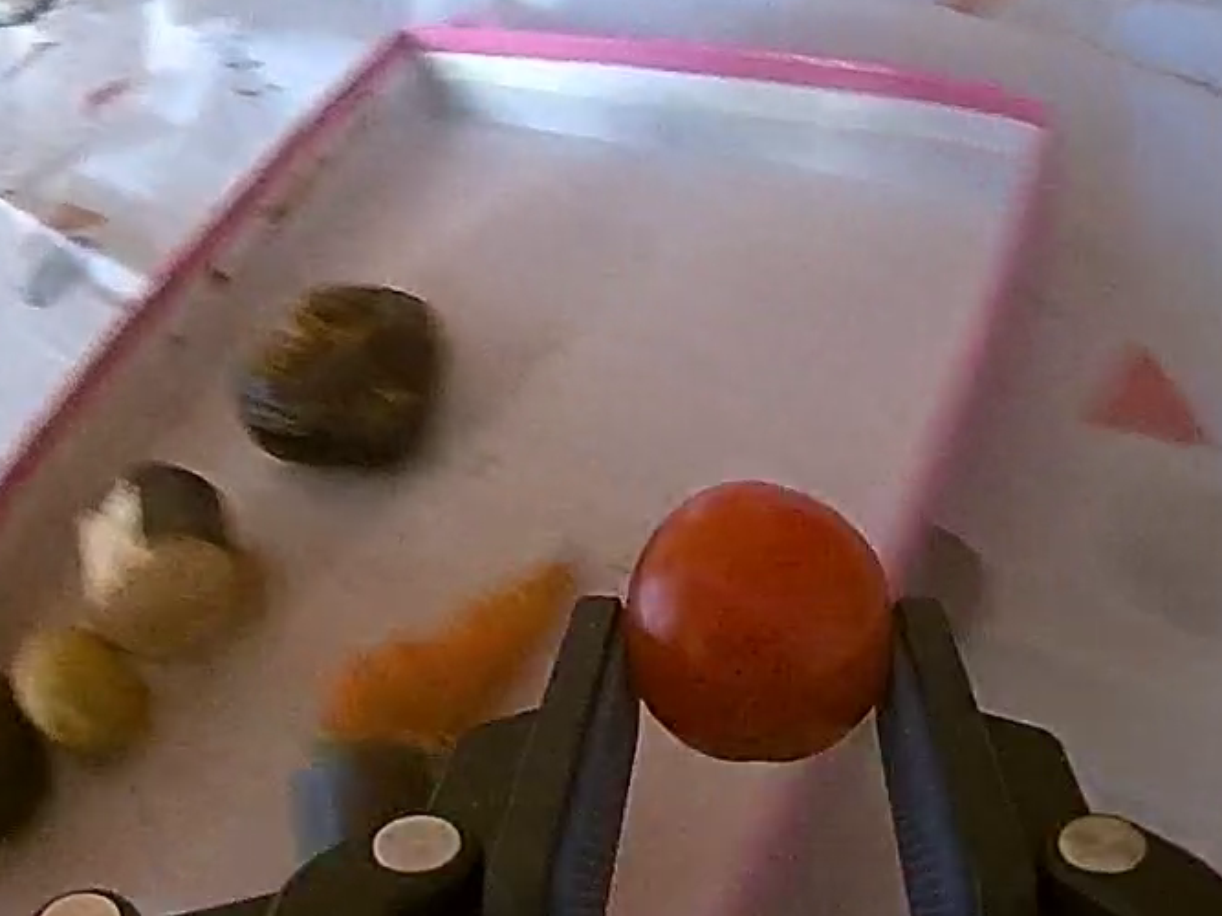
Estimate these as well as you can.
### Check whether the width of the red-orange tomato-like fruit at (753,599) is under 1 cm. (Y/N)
N.

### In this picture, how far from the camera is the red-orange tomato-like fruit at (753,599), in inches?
4.2 in.

